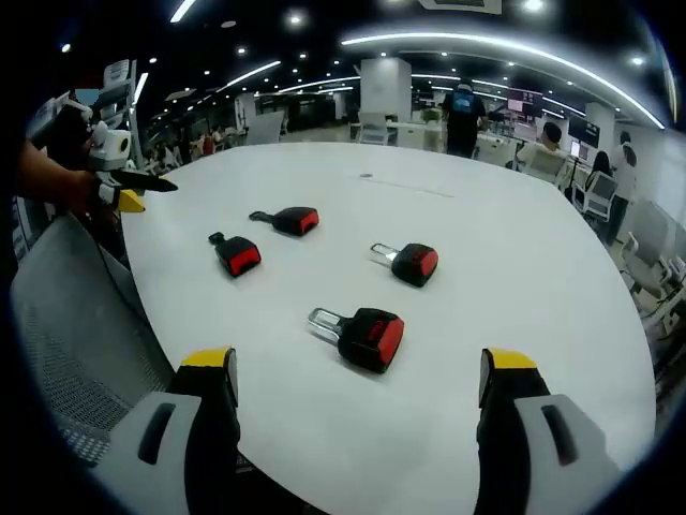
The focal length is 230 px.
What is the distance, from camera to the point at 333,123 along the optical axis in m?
5.168

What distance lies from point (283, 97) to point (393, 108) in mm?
3177

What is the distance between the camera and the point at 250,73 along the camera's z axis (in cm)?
419.0

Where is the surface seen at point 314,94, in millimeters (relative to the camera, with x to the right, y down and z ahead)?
(-1020, -4408, 5123)

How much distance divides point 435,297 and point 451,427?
15.1 cm

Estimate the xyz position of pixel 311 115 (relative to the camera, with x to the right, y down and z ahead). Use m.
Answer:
(-1.072, -3.712, 5.211)

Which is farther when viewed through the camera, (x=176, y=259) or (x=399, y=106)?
(x=399, y=106)

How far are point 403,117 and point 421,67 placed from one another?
169.9cm

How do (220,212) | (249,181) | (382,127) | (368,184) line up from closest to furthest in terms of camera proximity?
(220,212) < (368,184) < (249,181) < (382,127)

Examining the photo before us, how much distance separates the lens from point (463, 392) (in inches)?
5.91

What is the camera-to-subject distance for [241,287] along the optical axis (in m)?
0.269

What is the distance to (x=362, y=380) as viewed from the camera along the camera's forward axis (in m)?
0.171

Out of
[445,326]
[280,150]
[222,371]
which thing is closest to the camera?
[222,371]

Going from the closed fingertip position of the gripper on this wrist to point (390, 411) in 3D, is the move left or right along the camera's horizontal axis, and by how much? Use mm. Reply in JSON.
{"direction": "right", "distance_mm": 27}

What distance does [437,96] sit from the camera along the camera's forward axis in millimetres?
4289

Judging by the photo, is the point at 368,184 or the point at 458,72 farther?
the point at 458,72

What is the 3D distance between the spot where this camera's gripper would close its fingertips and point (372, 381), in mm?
64

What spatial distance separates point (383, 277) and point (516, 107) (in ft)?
14.350

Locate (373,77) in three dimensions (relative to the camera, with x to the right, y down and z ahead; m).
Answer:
(0.511, -4.075, 4.080)

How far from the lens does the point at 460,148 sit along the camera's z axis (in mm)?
2393

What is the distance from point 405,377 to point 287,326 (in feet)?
0.413

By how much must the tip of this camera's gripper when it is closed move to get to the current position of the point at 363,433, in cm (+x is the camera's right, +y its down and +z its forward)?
(0.5, 7.2, 0.4)

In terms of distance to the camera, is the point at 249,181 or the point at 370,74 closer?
the point at 249,181

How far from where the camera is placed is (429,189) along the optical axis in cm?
56.7

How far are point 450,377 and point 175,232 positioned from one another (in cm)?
58.3

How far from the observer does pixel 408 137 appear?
9.389 ft

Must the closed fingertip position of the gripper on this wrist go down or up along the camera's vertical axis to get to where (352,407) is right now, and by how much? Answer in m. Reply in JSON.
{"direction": "down", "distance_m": 0.059}
